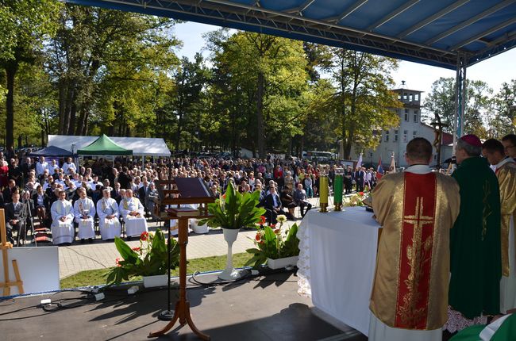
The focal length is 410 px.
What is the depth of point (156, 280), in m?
5.418
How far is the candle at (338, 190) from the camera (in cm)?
487.1
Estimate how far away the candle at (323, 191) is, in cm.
490.0
